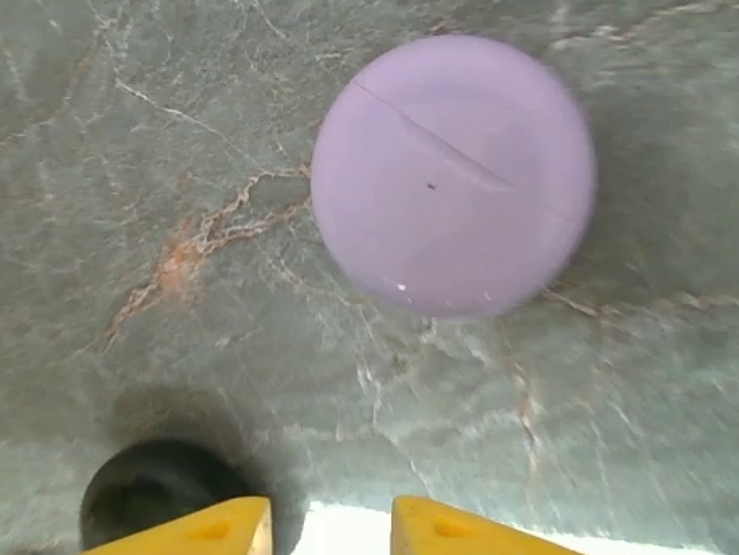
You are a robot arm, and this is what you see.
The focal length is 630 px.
The surface at (697, 361) is how far from the camera, in cm? Leave out the unit.
11.8
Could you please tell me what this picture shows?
A round, smooth lilac object and a rounded dark object rest on a grey-green, stone-like surface, with the yellow tips of a gripper at the bottom edge.
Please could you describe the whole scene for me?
The camera looks down at a grey-green, veined surface with a glossy, round lilac object towards the top. A dark, rounded object sits at the lower left, partly hidden by one of two yellow gripper tips. A bright white area shows along the bottom edge.
Looking at this photo, is the surface at (453, 216) or the surface at (254, 10) farther from where the picture was taken?
surface at (254, 10)
I'd like to know which is nearer the camera: the surface at (65, 152) or the surface at (375, 96).
surface at (375, 96)
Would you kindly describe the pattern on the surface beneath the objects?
It has a marbled pattern with irregular pale and rusty veins.
